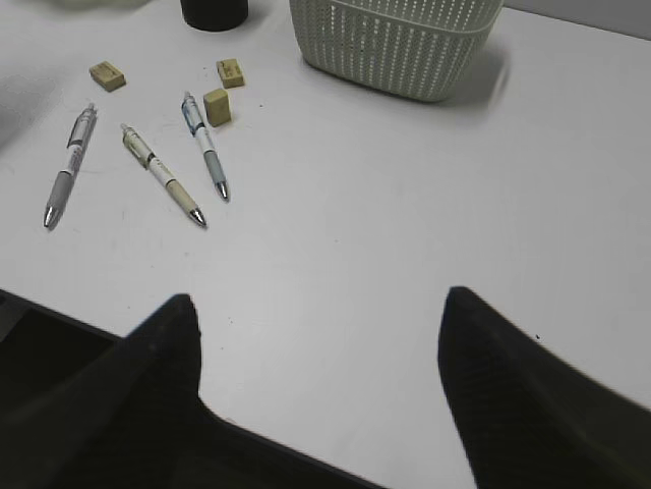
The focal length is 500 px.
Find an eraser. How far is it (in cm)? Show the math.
Location: (107, 74)
Edge pixels: (96, 64), (119, 87)
Size in pixels = √((119 - 96)² + (87 - 64)²) = 33 px
True size ≈ 3.5 cm
Depth = focal length × true size / size in pixels = 500 × 3.5 / 33 = 53.0 cm
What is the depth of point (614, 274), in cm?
39.8
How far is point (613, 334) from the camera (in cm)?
36.6
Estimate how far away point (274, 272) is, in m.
0.388
